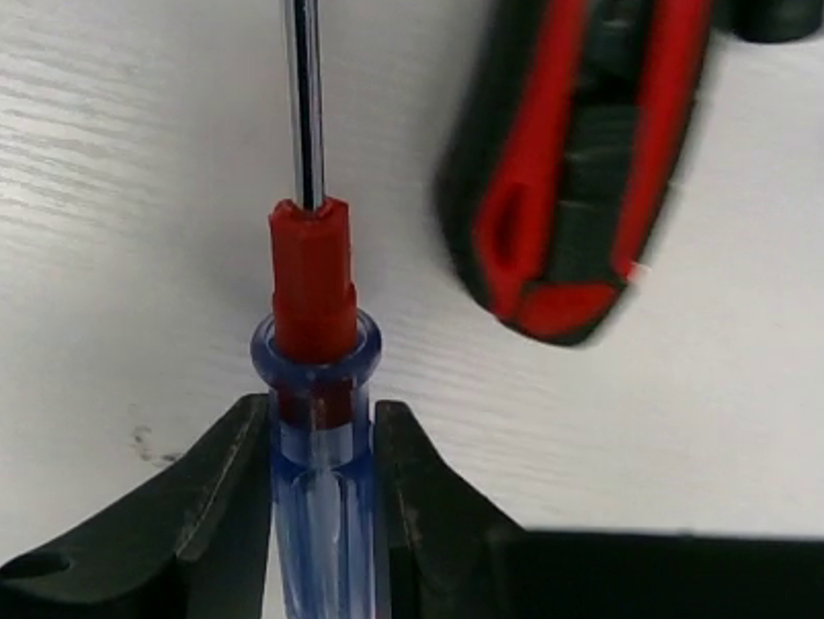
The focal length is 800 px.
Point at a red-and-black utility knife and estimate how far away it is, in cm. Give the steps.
Position in the image: (554, 175)
Opposite edges: (487, 41), (693, 94)
Span in pixels = sqrt((693 - 487)**2 + (94 - 41)**2) = 213 px
Physical span ~ 3.4 cm
Depth = focal length * physical span / span in pixels = 800 * 3.4 / 213 = 12.8 cm
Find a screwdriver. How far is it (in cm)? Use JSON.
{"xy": [318, 345], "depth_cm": 12.5}
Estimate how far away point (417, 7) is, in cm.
13.6
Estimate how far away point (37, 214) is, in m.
0.15
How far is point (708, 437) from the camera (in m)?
0.20
